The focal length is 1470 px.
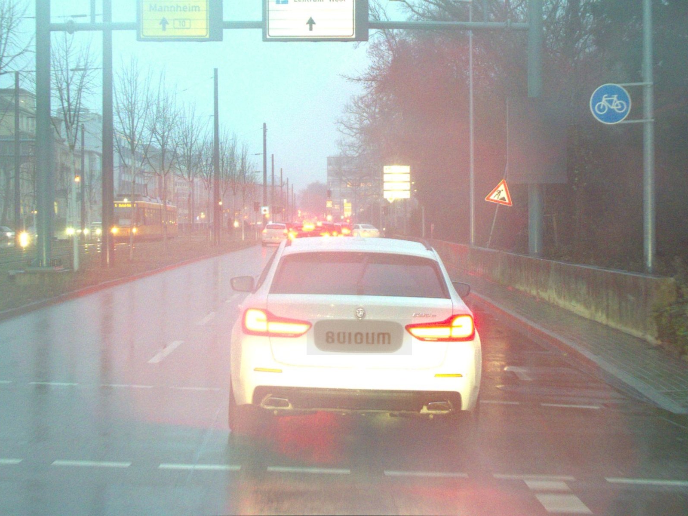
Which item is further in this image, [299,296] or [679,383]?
[679,383]

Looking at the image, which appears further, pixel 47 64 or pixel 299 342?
pixel 47 64

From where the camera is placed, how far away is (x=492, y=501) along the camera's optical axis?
9.57 metres

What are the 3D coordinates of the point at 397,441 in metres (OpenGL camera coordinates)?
(0.35, -1.19, -9.67)

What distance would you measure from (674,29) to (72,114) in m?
15.3

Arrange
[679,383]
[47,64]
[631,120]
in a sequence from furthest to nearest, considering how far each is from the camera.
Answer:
[47,64]
[631,120]
[679,383]

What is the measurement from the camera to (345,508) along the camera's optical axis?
965 cm

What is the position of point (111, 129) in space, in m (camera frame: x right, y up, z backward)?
(-5.17, 2.83, -32.60)

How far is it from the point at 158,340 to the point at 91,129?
23.6m

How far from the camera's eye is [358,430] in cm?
972

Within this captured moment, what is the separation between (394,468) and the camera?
31.5ft

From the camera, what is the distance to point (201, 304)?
9.78 m

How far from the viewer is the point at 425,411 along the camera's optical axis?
970 cm

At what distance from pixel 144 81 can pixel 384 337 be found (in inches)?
935

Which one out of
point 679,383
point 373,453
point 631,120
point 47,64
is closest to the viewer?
point 373,453

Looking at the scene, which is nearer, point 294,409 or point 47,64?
point 294,409

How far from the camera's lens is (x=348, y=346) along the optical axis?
9.73 m

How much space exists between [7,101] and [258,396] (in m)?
19.5

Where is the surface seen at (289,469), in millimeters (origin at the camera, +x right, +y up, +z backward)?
(-356, -1371, -9617)

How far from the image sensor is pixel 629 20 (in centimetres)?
2495

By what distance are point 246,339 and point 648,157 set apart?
17.0 m

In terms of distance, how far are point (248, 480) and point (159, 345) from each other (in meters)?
1.06

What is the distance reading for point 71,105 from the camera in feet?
107
